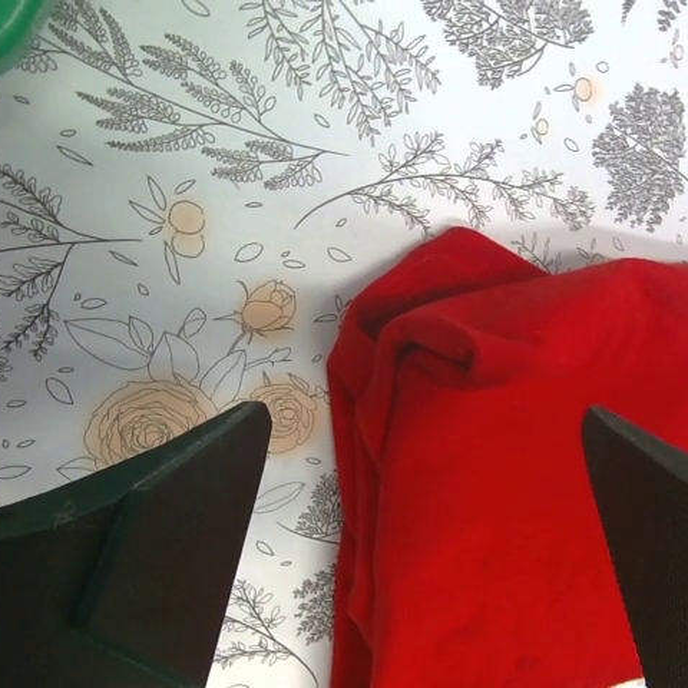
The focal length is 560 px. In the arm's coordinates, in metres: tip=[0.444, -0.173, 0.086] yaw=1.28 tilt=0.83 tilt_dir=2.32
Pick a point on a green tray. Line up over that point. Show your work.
Green tray: pixel (9, 22)
Where the gripper would land: (348, 375)
Offset right in the image ≈ -0.087 m
Offset up in the image ≈ 0.100 m
Image right, in the arm's axes = (cos(yaw), sin(yaw)) = (cos(1.28), sin(1.28)) = (0.287, 0.958)
Image up, in the arm's axes = (-sin(yaw), cos(yaw)) = (-0.958, 0.287)
Move = offset right × image right + offset up × image up = -0.087 × (0.287, 0.958) + 0.100 × (-0.958, 0.287) = (-0.121, -0.055) m
Goal = tip + move = (0.444, -0.173) + (-0.121, -0.055) = (0.323, -0.228) m
Length of the move = √((-0.121)² + (-0.055)²) = 0.133 m
Lined up before moving (within 0.02 m)? 0.133 ≥ 0.02, so no
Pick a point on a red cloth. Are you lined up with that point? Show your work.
Red cloth: pixel (505, 493)
Where the gripper would land: (348, 375)
Offset right in the image ≈ 0.051 m
Offset up in the image ≈ -0.046 m
Image right, in the arm's axes = (cos(yaw), sin(yaw)) = (cos(1.28), sin(1.28)) = (0.287, 0.958)
Image up, in the arm's axes = (-sin(yaw), cos(yaw)) = (-0.958, 0.287)
Move = offset right × image right + offset up × image up = 0.051 × (0.287, 0.958) + (-0.046) × (-0.958, 0.287) = (0.059, 0.036) m
Goal = tip + move = (0.444, -0.173) + (0.059, 0.036) = (0.503, -0.137) m
Length of the move = √(0.059² + 0.036²) = 0.069 m
Lined up (within 0.02 m)? 0.069 ≥ 0.02, so no
